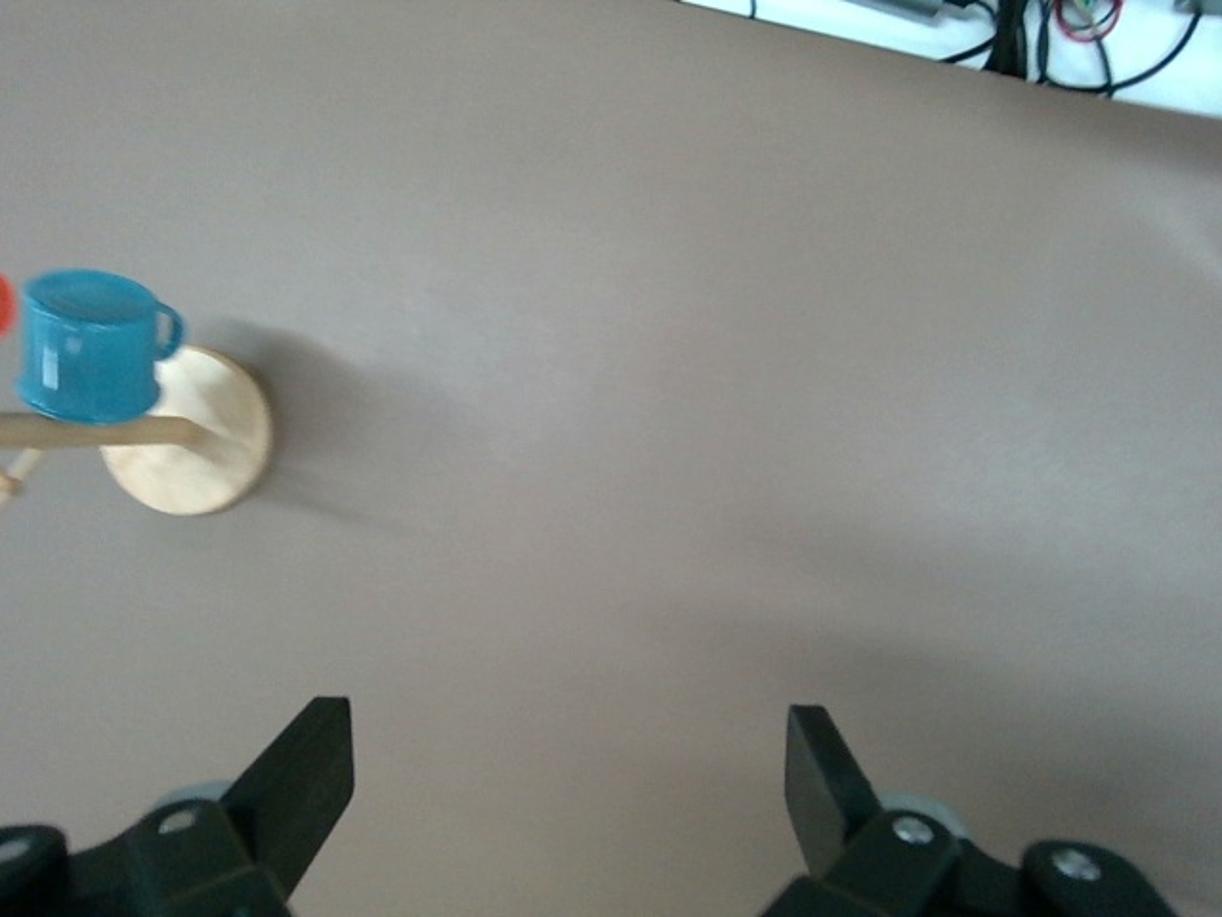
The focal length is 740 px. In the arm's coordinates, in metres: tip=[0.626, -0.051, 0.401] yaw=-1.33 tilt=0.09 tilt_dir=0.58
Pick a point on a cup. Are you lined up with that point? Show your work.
Cup: at (96, 329)
Spot straight below the gripper: (621, 547)
Offset right in the image ≈ -0.287 m
Offset up in the image ≈ 0.144 m
Image right, in the arm's axes = (cos(yaw), sin(yaw)) = (cos(-1.33), sin(-1.33)) = (0.238, -0.971)
Image up, in the arm's axes = (-sin(yaw), cos(yaw)) = (0.971, 0.238)
Move = offset right × image right + offset up × image up = -0.287 × (0.238, -0.971) + 0.144 × (0.971, 0.238) = (0.072, 0.313) m
New position = tip + move = (0.626, -0.051) + (0.072, 0.313) = (0.698, 0.262) m
Distance to move = √(0.072² + 0.313²) = 0.321 m
Lined up (within 0.02 m)? 0.321 ≥ 0.02, so no
